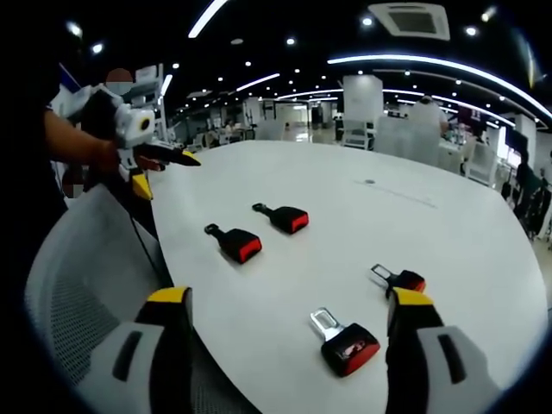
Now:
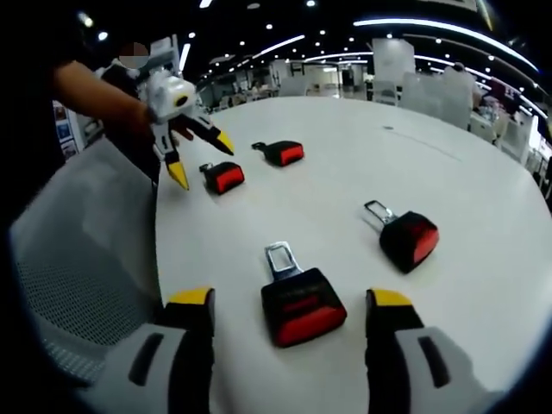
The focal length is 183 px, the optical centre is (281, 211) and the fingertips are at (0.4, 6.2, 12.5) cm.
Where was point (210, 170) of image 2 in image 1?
[224, 237]
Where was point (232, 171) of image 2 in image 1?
[252, 242]
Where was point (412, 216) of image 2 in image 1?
[407, 274]
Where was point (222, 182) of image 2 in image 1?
[243, 253]
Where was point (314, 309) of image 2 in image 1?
[363, 348]
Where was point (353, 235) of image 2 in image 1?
[366, 294]
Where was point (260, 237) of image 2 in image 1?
[296, 304]
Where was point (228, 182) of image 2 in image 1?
[249, 253]
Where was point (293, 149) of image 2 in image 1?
[301, 218]
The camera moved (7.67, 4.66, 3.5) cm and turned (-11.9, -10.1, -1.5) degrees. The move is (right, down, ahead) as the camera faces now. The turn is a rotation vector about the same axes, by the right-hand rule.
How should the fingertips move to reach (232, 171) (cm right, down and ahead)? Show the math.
In image 1: (252, 242)
Lens distortion: small
Without the rotation = (252, 242) rotated by (11.9, 10.1, 1.5) degrees = (284, 203)
Parallax in x = 284 − 232 = 52 px
Pixels from centre = 284 − 281 = 3 px
Depth = (focal length × move right − pixels from centre × move ahead) / parallax = (183 × 7.67 − 3 × 3.5) / 52 = (1403.61 − 10.5) / 52 = 1393.11 / 52 = 26.8 cm
Right of the camera ≈ -7.5 cm
Down from the camera ≈ -6.2 cm
From the fingertips = (right, down, depth) − fingertips = (-7.5, -6.2, 26.8) − (0.4, 6.2, 12.5) = (-7.9, -12.4, 14.3) cm
Between the fingers? no
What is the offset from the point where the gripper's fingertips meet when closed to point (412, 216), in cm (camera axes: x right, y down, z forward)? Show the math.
In image 1: (407, 274)
Lens distortion: too large to triangulate
Depth by eye ≈ 13.5 cm
Right of the camera ≈ 11.9 cm
Down from the camera ≈ 0.5 cm
From the fingertips = (right, down, depth) − fingertips = (11.9, 0.5, 13.5) − (0.4, 6.2, 12.5) = (11.5, -5.7, 1.0) cm
Between the fingers? no
